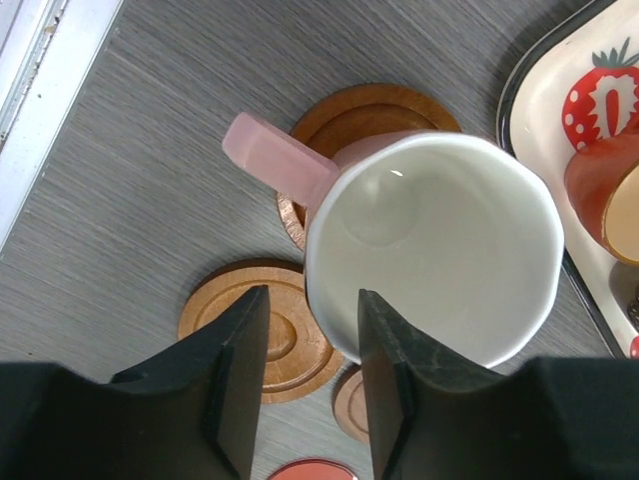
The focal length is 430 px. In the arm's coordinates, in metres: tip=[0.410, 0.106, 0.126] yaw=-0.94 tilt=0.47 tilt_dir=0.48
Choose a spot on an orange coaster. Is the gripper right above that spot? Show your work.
Orange coaster: at (373, 109)
Where the gripper would land: (310, 294)
Error right in the picture: about 0.039 m
Error up in the picture: about 0.051 m
Picture right, in the arm's axes = (cos(yaw), sin(yaw)) = (cos(-0.94), sin(-0.94)) = (0.590, -0.808)
Picture up, in the arm's axes = (-sin(yaw), cos(yaw)) = (0.808, 0.590)
Move = error right * picture right + error up * picture up = 0.039 * (0.590, -0.808) + 0.051 * (0.808, 0.590) = (0.064, -0.001) m
Goal = tip + move = (0.410, 0.106) + (0.064, -0.001) = (0.474, 0.105) m
Distance to move = sqrt(0.064^2 + (-0.001)^2) = 0.064 m
Lined up (within 0.02 m)? 0.064 >= 0.02, so no
